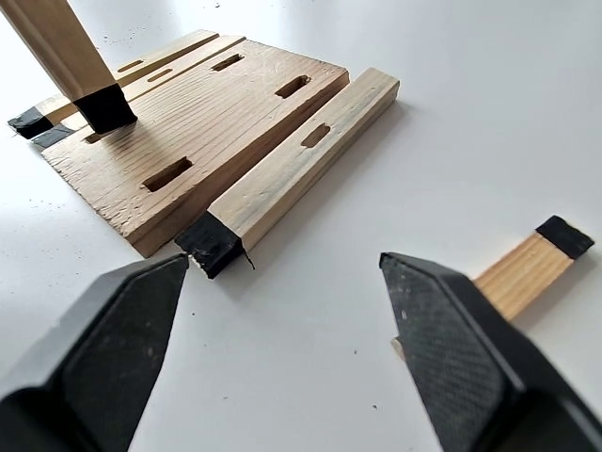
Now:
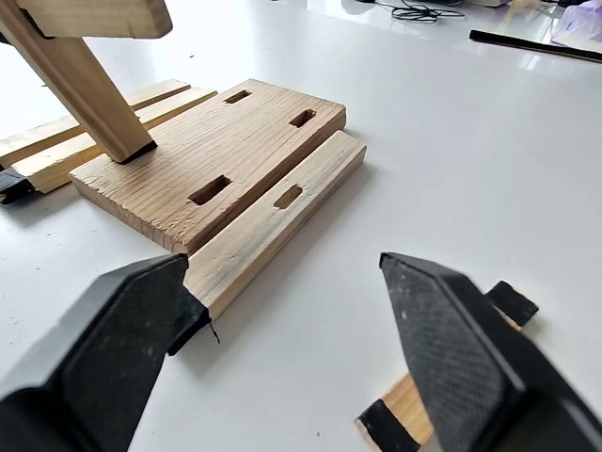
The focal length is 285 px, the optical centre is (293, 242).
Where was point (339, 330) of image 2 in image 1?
[368, 261]
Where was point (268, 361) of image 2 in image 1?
[300, 286]
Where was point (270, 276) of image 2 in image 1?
[300, 213]
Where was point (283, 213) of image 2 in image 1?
[310, 152]
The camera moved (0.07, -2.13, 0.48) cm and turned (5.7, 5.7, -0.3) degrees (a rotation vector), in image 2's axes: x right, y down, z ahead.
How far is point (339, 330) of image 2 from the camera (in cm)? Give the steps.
In image 1: (368, 261)
Lens distortion: small
Corrected for the turn = (368, 261) rotated by (-5.7, -5.7, 0.3) degrees = (339, 289)
Parallax in y = 289 - 330 = -41 px
Pixels from centre = 289 - 242 = 47 px
Depth = (focal length * move down - pixels from centre * move ahead) / parallax = (285 * (-2.13) - 47 * 0.48) / (-41) = (-607.05 - 22.56) / (-41) = -629.61 / (-41) = 15.4 cm
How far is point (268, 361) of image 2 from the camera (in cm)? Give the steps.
In image 1: (300, 286)
Lens distortion: small
Corrected for the turn = (300, 286) rotated by (-5.7, -5.7, 0.3) degrees = (271, 316)
Parallax in y = 316 - 361 = -45 px
Pixels from centre = 316 - 242 = 74 px
Depth = (focal length * move down - pixels from centre * move ahead) / parallax = (285 * (-2.13) - 74 * 0.48) / (-45) = (-607.05 - 35.52) / (-45) = -642.57 / (-45) = 14.3 cm
